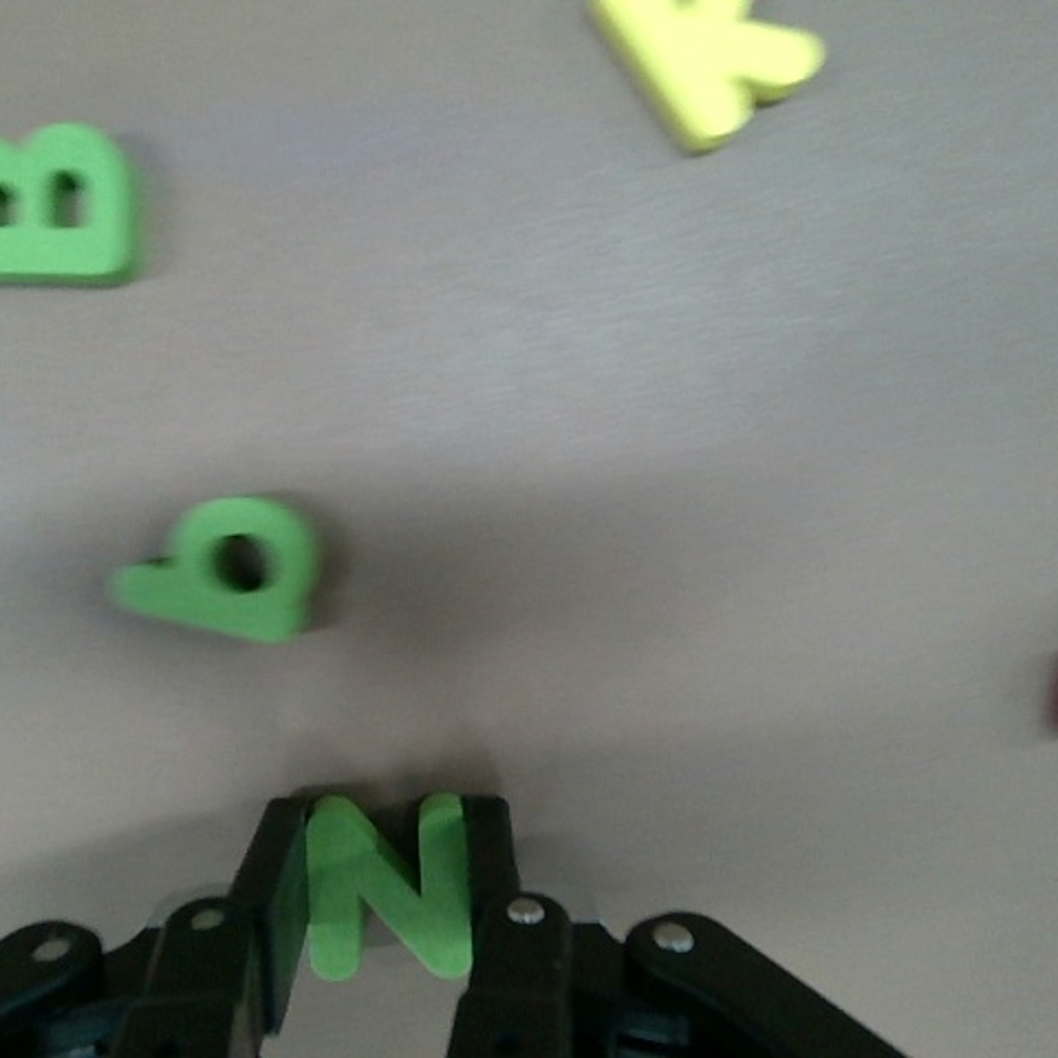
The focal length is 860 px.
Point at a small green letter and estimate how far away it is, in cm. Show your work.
Pixel: (38, 210)
Edges: (39, 131), (39, 283)
Size in the image = 283 - 131 = 152 px
Physical size ≈ 2.5 cm
Distance from the camera = focal length · physical size / size in the image = 860 · 2.5 / 152 = 14.1 cm
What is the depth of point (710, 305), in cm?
14.5
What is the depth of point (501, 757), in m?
0.154
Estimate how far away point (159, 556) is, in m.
0.153
